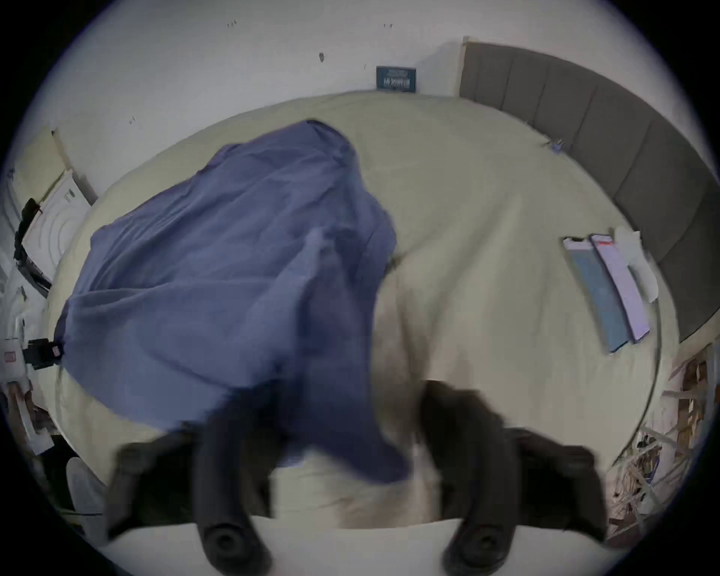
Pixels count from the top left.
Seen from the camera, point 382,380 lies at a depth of 4.5in.
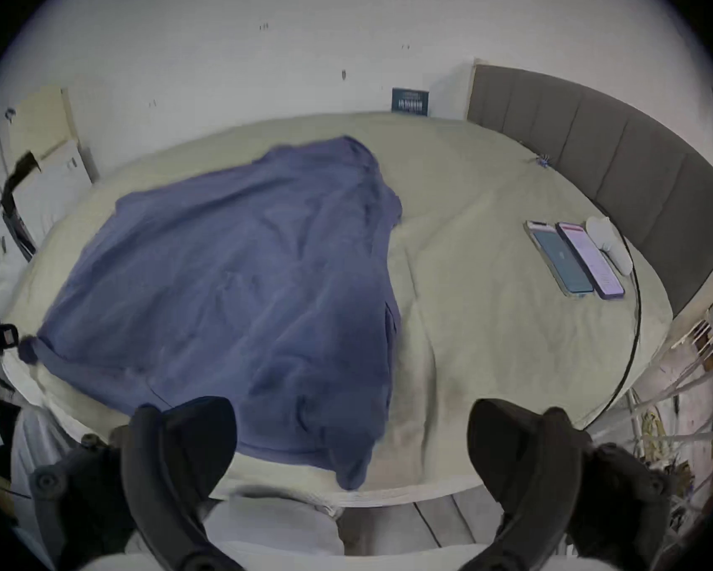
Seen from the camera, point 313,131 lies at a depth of 24.0in.
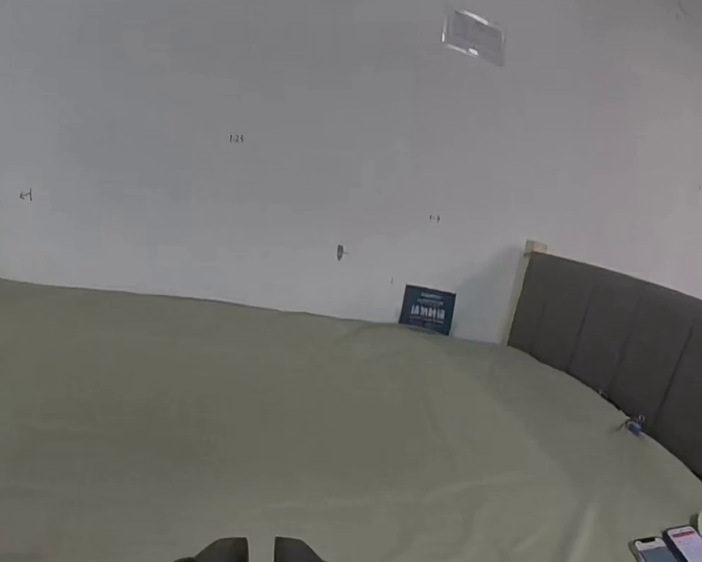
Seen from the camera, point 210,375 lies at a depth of 22.3in.
